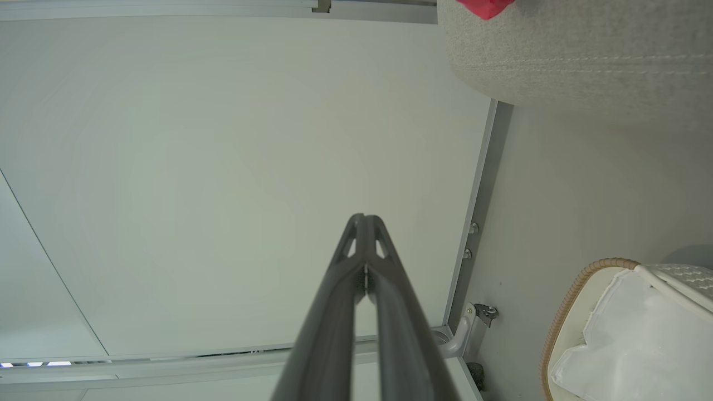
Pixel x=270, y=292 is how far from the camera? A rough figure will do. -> Approx. 0.88 m.
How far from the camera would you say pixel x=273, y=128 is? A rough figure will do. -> Approx. 0.66 m.
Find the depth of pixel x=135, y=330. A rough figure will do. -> Approx. 0.89 m.
